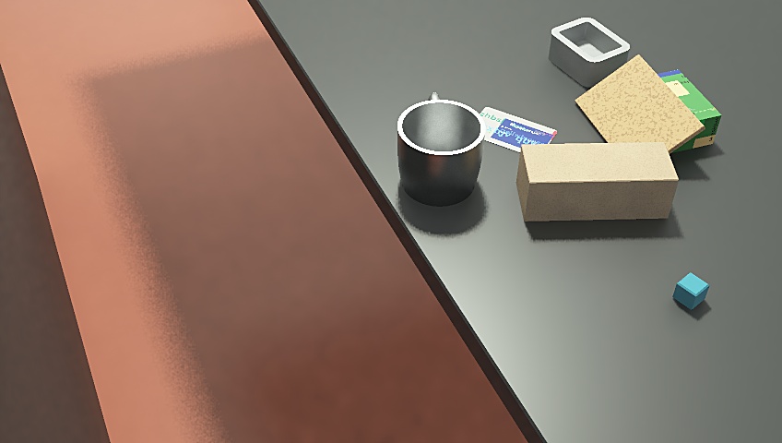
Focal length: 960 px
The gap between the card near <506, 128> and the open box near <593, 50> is 92 millimetres.
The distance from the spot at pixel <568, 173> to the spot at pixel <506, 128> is 146 millimetres.
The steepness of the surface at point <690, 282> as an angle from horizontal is 1°.
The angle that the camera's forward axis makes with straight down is 46°.
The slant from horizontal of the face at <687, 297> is 89°.
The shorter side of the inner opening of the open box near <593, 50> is 45 millimetres.
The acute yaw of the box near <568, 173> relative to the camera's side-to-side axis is 2°.
